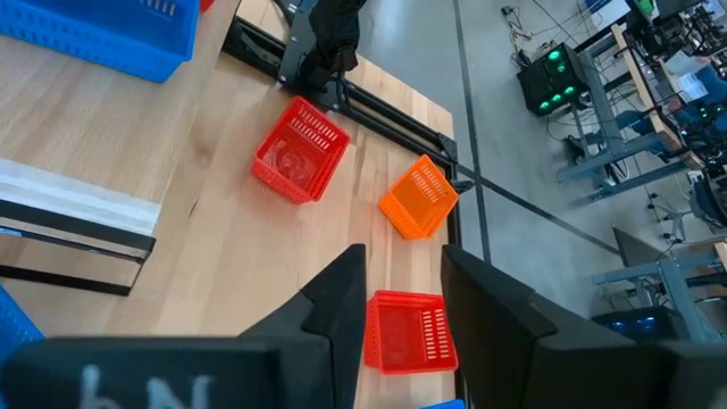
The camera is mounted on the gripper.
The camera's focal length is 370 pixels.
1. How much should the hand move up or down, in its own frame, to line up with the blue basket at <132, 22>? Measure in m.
0.097 metres up
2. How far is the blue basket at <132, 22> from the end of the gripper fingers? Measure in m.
About 0.394 metres
